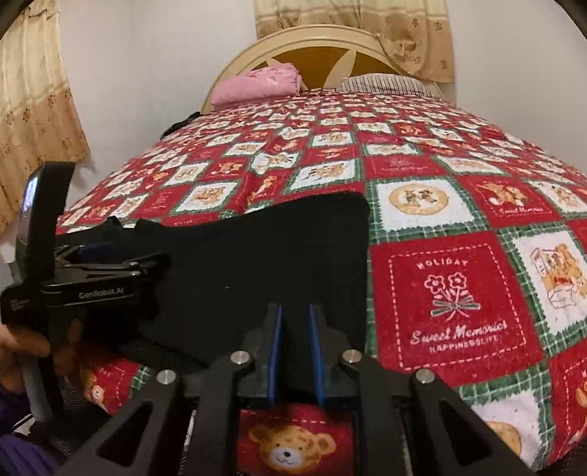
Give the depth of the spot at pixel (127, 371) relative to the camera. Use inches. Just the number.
4.8
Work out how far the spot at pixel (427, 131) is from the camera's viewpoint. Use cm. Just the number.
45.8
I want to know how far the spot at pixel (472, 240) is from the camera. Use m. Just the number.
0.126
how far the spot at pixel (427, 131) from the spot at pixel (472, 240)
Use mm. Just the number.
456
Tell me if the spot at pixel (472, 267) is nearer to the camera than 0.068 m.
no
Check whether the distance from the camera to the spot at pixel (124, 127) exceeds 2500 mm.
no
